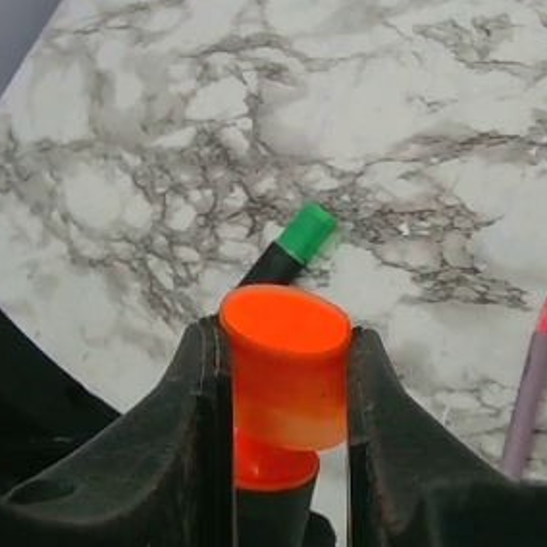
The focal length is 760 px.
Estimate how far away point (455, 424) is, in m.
0.389
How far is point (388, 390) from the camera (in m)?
0.107
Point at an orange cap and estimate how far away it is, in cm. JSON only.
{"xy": [287, 334], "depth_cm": 13.4}
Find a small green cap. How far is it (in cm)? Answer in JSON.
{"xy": [312, 224], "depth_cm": 46.5}
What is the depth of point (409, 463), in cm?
8.1
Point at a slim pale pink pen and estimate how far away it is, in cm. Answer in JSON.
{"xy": [519, 443], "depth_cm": 36.2}
